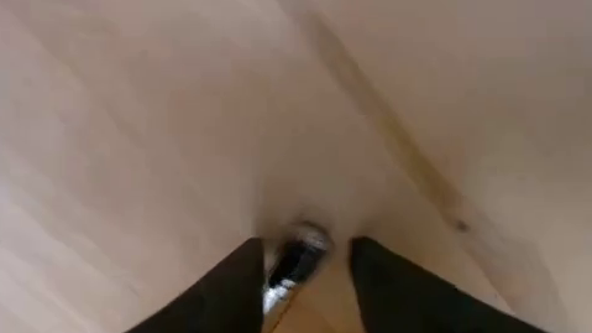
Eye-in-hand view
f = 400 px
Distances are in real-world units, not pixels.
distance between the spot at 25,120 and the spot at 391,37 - 88 millimetres
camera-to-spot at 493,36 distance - 78 millimetres
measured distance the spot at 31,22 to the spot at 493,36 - 95 millimetres
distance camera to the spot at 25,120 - 96 millimetres
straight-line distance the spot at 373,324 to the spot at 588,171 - 58 millimetres
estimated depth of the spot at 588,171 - 88 millimetres
